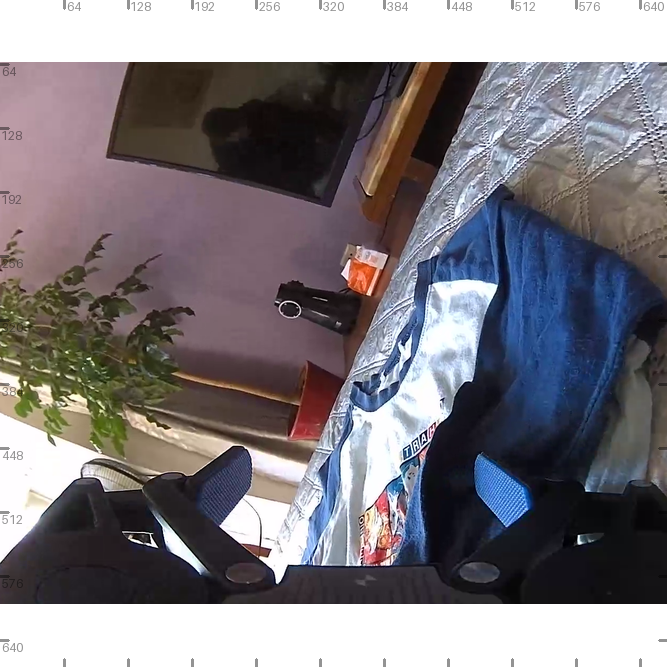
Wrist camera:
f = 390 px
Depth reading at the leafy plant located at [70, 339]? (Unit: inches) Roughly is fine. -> Roughly 42 inches.
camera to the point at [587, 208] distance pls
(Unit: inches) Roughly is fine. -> Roughly 6 inches.
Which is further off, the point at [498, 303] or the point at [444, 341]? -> The point at [444, 341].
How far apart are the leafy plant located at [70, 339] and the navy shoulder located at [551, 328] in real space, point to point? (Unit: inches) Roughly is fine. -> Roughly 51 inches.
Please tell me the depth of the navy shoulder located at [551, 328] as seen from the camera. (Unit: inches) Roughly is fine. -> Roughly 5 inches.
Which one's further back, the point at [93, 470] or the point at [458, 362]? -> The point at [93, 470].
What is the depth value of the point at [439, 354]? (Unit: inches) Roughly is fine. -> Roughly 10 inches.
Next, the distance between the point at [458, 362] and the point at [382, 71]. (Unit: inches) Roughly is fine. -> Roughly 35 inches.
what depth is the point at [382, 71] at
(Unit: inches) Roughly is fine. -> Roughly 32 inches.
